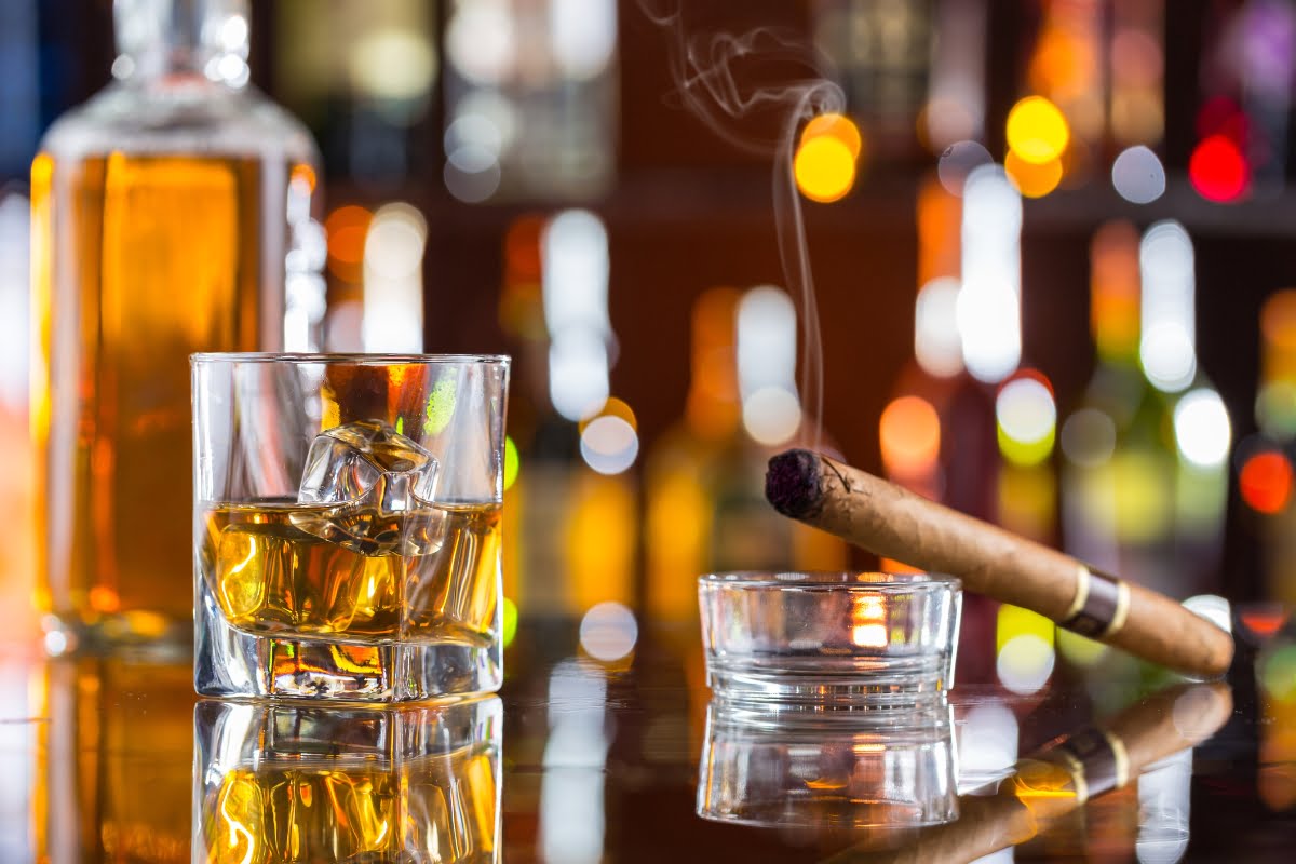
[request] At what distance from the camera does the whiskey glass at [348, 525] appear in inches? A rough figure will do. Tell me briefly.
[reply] Around 27 in.
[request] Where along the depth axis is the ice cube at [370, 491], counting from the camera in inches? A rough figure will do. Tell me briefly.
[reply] Somewhere near 27 in.
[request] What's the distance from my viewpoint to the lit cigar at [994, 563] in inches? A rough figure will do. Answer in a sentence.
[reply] The lit cigar at [994, 563] sits about 29 in away.
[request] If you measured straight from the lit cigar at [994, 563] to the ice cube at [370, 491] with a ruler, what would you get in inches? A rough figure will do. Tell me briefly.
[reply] Close to 7 in.
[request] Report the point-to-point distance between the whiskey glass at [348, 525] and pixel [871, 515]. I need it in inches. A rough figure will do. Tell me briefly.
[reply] Somewhere around 5 in.
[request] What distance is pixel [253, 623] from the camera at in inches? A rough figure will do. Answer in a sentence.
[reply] It's about 27 in away.
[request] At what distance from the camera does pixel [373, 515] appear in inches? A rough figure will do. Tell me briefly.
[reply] Depth: 27 in.
